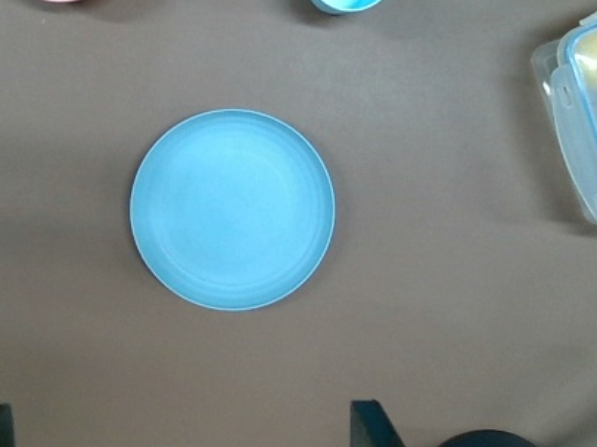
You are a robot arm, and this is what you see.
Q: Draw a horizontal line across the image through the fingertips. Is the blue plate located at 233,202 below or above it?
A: The blue plate located at 233,202 appears above the fingertips in the image.
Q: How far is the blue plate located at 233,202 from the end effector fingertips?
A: Around 413 mm to the blue plate located at 233,202.
